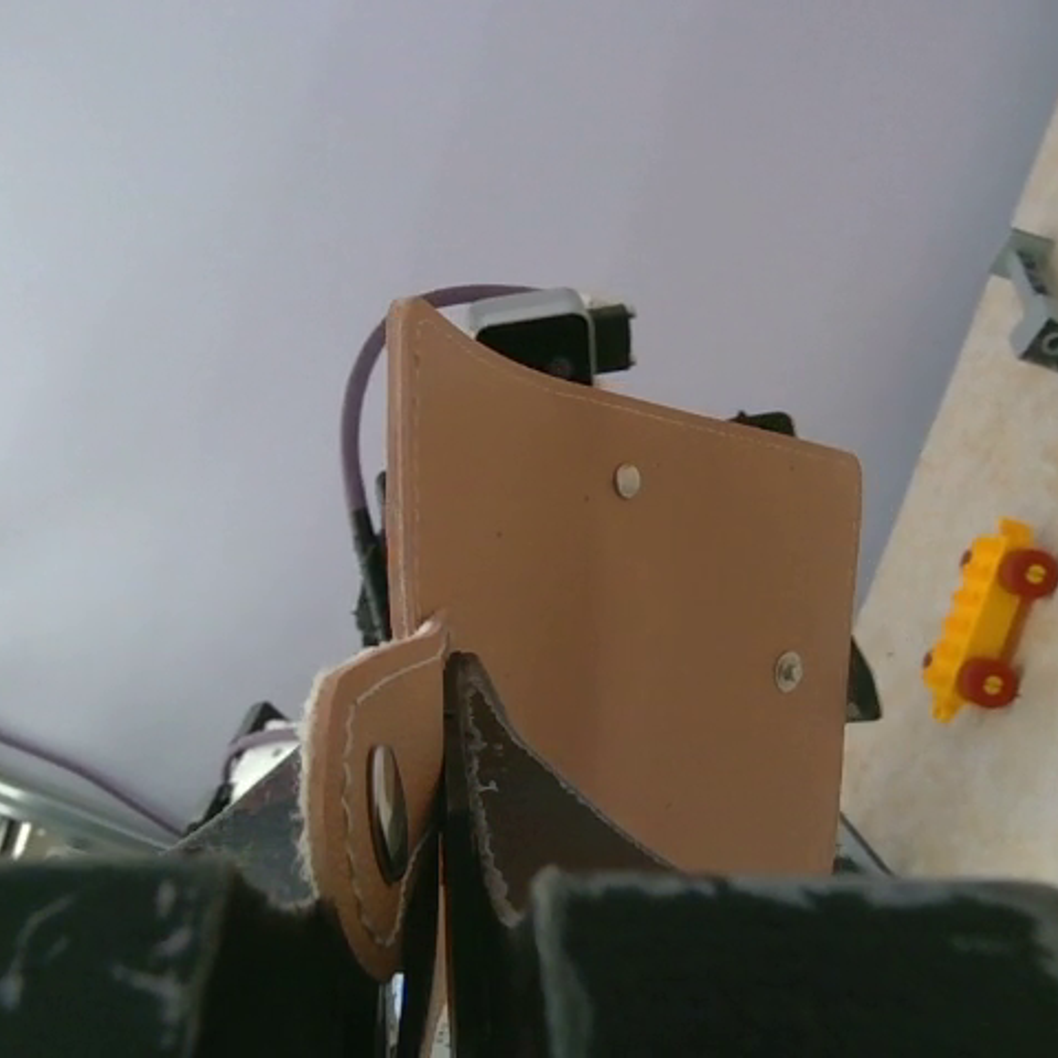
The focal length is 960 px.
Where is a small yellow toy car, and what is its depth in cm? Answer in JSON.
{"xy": [1012, 571], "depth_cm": 51.4}
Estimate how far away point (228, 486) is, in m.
0.86
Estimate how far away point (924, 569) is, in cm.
67.5
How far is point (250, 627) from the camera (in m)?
0.87
